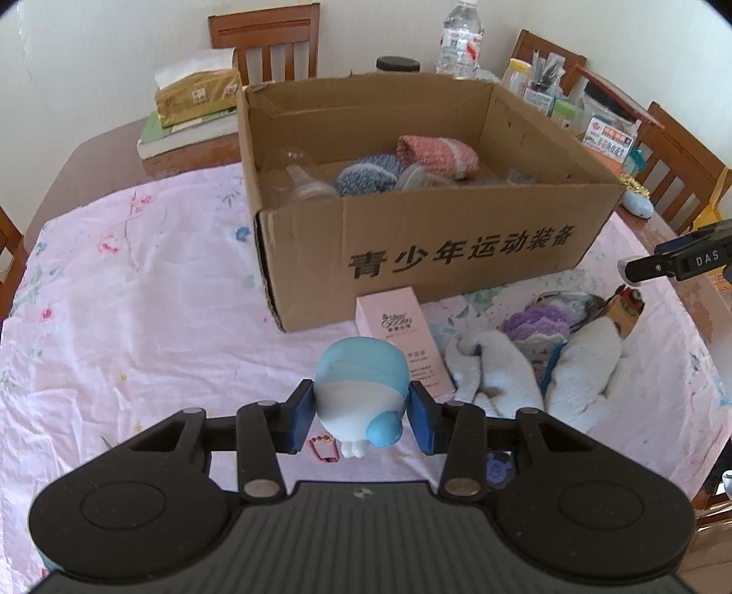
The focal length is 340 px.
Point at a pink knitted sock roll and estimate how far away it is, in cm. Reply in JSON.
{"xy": [448, 157], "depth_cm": 33.0}
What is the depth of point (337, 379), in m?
0.13
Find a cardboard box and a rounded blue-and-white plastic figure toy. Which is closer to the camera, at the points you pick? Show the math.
Cardboard box: pixel (443, 242), depth ≈ 20.2 cm
Rounded blue-and-white plastic figure toy: pixel (362, 376), depth ≈ 12.9 cm
Compare the depths: 12.9 < 20.2
Answer: rounded blue-and-white plastic figure toy
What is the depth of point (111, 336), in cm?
21.6
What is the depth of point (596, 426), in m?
0.20
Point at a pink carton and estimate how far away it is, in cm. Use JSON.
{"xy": [390, 316], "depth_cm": 21.2}
